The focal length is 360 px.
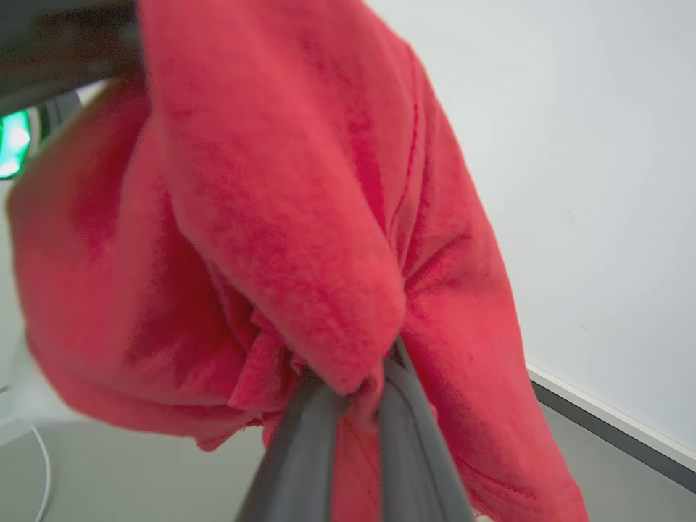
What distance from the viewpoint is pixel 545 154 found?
0.53 meters

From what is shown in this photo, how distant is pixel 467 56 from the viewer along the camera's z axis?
581 mm

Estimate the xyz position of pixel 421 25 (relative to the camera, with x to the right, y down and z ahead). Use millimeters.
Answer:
(126, -403, 625)

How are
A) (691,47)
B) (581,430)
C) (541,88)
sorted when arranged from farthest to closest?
(581,430) > (541,88) > (691,47)

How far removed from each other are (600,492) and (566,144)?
528 millimetres

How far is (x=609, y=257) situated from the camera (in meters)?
0.51

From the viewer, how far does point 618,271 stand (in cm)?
50.2

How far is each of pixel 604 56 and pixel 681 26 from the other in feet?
0.27

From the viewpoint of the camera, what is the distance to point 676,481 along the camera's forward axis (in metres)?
0.48

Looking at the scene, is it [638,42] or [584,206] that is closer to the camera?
[638,42]

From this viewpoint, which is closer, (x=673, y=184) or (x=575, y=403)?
(x=673, y=184)

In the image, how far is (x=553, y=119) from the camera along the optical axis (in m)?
0.51

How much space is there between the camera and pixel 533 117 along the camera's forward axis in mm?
530

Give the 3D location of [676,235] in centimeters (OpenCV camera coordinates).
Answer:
(42.9, -3.5, 43.6)

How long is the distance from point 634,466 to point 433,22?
802 mm

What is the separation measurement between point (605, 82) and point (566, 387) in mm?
494

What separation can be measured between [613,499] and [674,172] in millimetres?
474

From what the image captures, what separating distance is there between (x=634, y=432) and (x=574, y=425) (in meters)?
0.09

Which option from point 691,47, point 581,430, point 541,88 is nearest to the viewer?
point 691,47

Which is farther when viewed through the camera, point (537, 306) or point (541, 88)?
point (537, 306)

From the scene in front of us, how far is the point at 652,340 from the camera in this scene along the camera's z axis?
492 millimetres

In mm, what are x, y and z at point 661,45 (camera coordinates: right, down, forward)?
(362, -251, 394)

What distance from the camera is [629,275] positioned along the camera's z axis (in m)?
0.49
